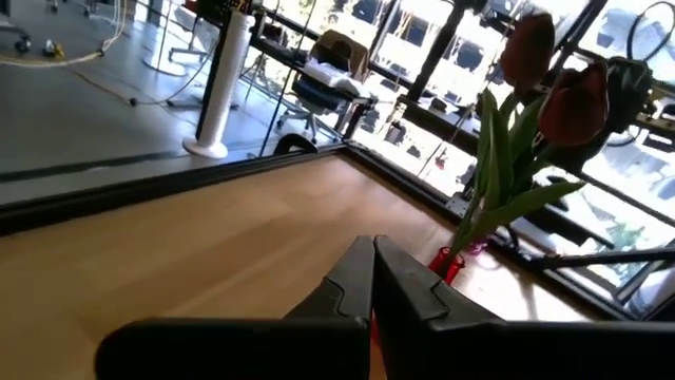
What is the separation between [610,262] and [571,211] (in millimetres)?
501

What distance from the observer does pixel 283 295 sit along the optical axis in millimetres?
372

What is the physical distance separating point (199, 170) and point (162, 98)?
267.8 centimetres

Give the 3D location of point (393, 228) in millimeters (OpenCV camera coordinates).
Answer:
(97, 64, 623)

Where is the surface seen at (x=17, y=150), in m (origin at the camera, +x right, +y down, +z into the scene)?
(-1.517, -0.202, 1.586)

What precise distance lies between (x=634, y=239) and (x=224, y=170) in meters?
3.640

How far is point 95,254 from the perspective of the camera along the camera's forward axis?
31.5 cm

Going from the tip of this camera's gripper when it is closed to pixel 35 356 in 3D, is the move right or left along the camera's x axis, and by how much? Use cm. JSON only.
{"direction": "left", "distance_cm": 21.8}

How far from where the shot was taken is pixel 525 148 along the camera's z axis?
0.784ft

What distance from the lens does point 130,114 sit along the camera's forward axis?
7.601ft

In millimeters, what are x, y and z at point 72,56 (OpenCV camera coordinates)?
(-2145, -1094, 2698)

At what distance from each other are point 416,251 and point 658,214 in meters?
3.310

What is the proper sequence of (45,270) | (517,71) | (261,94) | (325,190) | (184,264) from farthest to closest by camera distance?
(261,94) > (325,190) > (184,264) > (45,270) > (517,71)

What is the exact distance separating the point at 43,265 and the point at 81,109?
237.4 centimetres

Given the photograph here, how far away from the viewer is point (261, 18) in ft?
7.230

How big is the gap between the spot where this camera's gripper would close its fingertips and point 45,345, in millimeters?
268

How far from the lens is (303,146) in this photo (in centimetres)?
71.9

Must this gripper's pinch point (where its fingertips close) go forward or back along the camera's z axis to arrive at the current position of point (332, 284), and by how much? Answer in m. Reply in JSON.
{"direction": "back", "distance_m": 0.038}

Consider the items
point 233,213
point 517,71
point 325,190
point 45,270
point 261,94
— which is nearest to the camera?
point 517,71

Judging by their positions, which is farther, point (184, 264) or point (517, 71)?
point (184, 264)

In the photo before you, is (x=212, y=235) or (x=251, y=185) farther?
(x=251, y=185)

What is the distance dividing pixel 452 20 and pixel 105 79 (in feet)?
8.796

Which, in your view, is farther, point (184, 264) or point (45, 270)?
point (184, 264)

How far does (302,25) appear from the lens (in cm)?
364.6

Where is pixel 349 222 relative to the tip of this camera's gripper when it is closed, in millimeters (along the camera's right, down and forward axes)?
(5, 29, 463)

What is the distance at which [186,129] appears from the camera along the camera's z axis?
8.161 ft

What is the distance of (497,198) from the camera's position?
0.260 m
